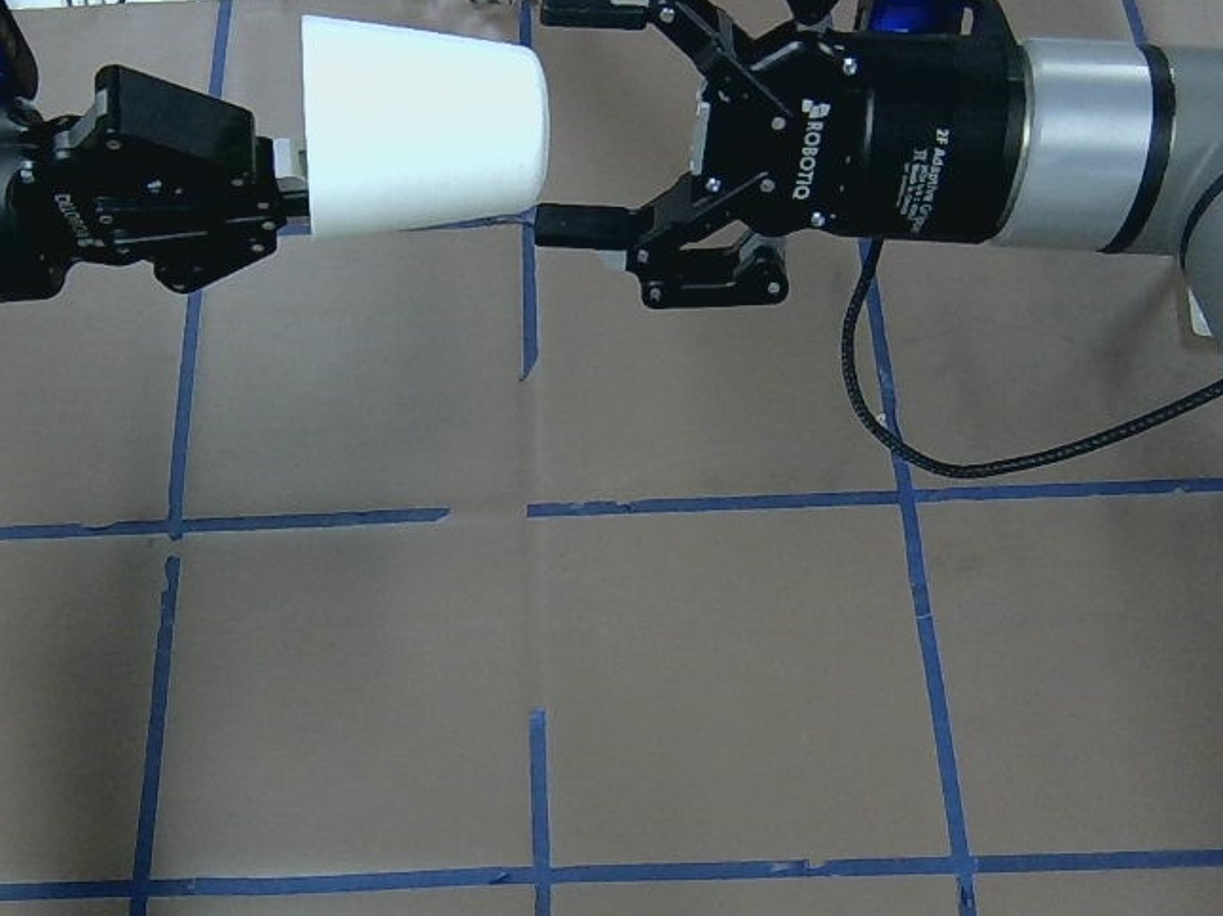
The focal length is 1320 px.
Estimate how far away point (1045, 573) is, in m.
0.844
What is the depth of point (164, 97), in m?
0.460
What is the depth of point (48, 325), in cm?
96.5
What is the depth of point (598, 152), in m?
1.002
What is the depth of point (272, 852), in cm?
79.9
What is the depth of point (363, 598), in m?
0.866
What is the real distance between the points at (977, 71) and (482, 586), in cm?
48.1
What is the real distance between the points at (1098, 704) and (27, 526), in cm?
70.2
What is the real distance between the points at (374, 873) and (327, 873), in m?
0.029
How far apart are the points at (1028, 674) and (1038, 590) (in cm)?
5.4
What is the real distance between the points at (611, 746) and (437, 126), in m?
0.462
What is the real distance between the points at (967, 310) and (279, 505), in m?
0.500
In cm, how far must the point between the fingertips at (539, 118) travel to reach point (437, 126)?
6.7
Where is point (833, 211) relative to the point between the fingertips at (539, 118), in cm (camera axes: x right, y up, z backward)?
10.9, -3.8, 1.2
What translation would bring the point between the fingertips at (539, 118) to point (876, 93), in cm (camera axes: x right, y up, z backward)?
11.7, -0.5, 4.3
